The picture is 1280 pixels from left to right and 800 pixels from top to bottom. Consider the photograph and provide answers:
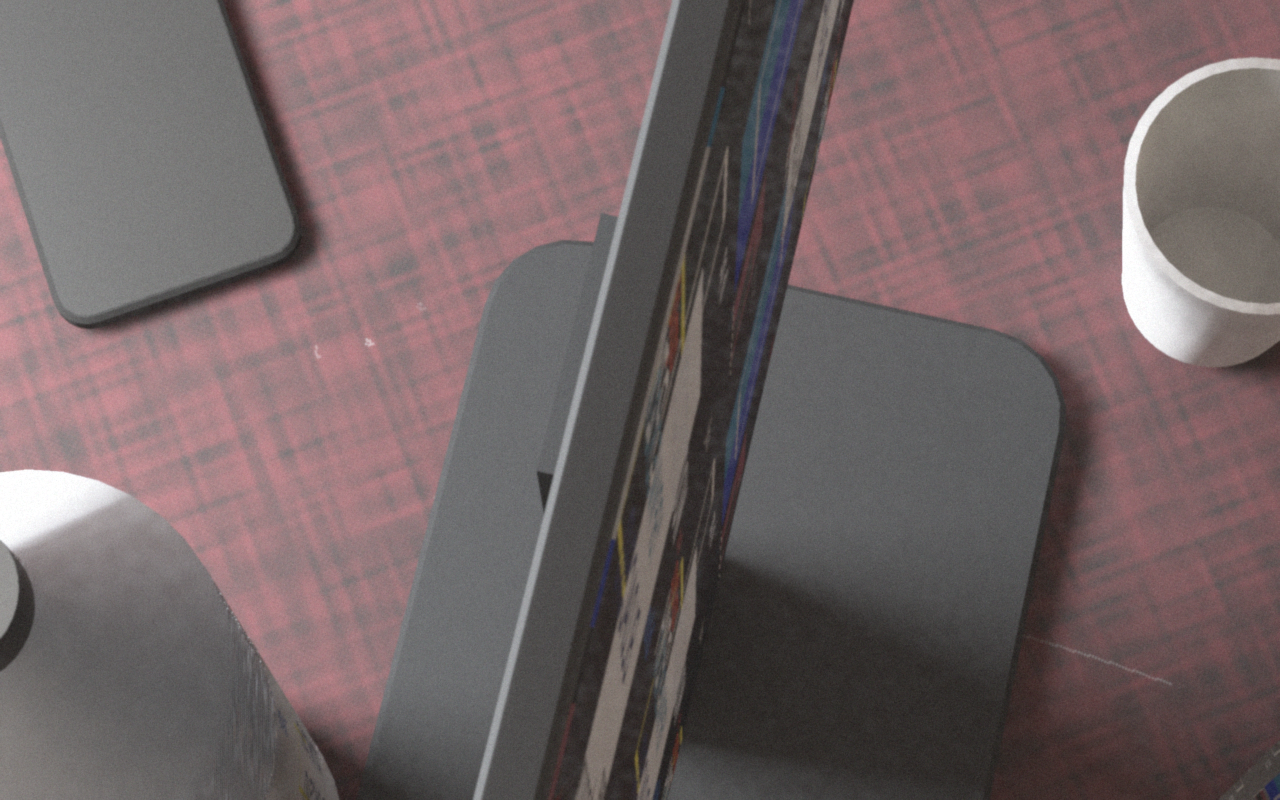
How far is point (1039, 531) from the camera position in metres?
0.906

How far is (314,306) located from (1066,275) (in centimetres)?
21.9

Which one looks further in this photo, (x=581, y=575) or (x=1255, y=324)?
(x=1255, y=324)

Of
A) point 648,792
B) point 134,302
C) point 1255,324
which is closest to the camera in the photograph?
point 648,792

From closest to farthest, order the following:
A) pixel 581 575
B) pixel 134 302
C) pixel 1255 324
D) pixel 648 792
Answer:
pixel 581 575
pixel 648 792
pixel 1255 324
pixel 134 302

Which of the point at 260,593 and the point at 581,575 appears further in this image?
the point at 260,593

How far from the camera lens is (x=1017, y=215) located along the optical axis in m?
0.942

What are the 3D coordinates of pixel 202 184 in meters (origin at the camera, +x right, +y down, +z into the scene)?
(-0.127, -0.063, 0.939)

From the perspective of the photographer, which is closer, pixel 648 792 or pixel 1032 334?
pixel 648 792

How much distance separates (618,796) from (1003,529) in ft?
1.283

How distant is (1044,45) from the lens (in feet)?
3.139

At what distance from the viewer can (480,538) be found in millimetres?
907

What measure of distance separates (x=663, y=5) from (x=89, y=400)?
20.6 cm

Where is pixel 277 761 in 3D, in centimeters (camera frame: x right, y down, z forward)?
(-8.4, 8.4, 74.9)

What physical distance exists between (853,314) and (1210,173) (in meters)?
0.109

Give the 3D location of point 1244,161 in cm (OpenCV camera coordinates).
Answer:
(17.1, -6.7, 91.1)

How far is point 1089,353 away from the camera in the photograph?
36.63 inches

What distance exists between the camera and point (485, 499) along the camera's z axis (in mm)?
910

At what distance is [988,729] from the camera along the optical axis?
0.890m

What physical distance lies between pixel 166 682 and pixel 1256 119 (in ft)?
1.251

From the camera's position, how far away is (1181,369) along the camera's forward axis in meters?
0.929

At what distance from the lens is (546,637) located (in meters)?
0.384

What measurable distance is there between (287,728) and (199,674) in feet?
0.369
